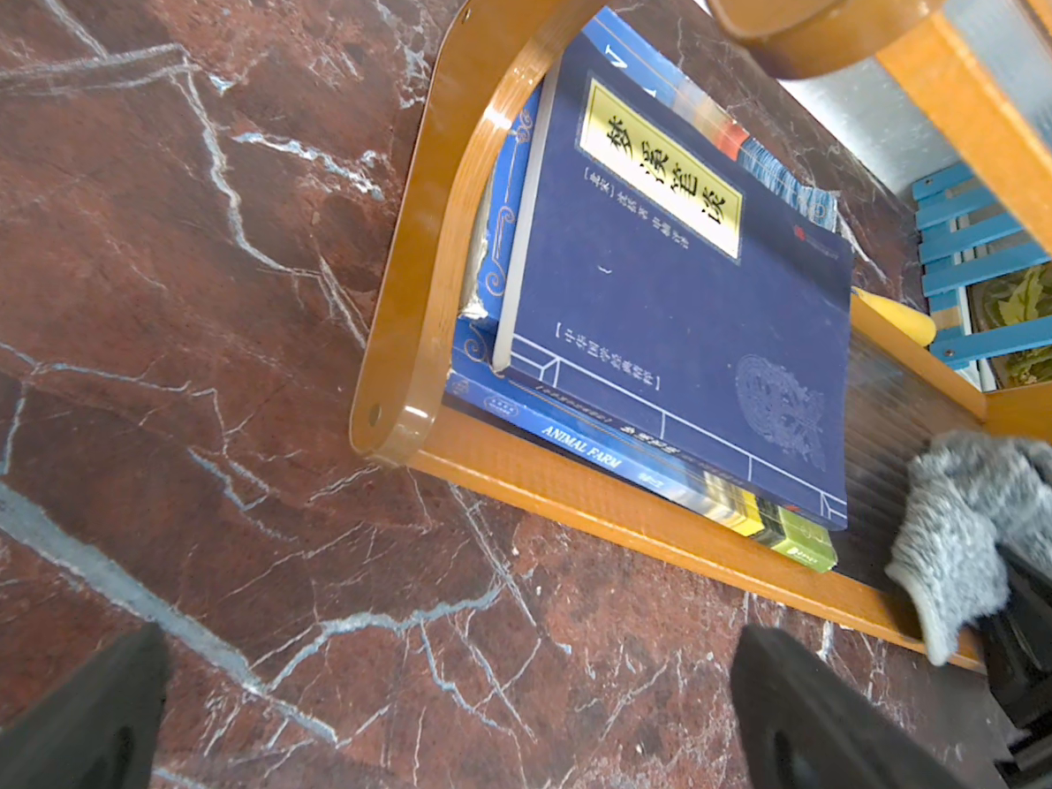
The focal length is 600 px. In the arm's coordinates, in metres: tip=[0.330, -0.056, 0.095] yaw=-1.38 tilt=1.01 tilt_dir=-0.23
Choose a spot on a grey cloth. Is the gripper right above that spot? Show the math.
Grey cloth: at (996, 489)
Spot straight below the gripper: (276, 637)
Offset right in the image ≈ 0.379 m
Offset up in the image ≈ 0.061 m
Image right, in the arm's axes = (cos(yaw), sin(yaw)) = (cos(-1.38), sin(-1.38)) = (0.190, -0.982)
Image up, in the arm's axes = (-sin(yaw), cos(yaw)) = (0.982, 0.190)
Move = offset right × image right + offset up × image up = 0.379 × (0.190, -0.982) + 0.061 × (0.982, 0.190) = (0.132, -0.361) m
Target = tip + move = (0.330, -0.056) + (0.132, -0.361) = (0.462, -0.417) m
Distance to move = √(0.132² + (-0.361)²) = 0.384 m
Lined up (within 0.02 m)? 0.384 ≥ 0.02, so no
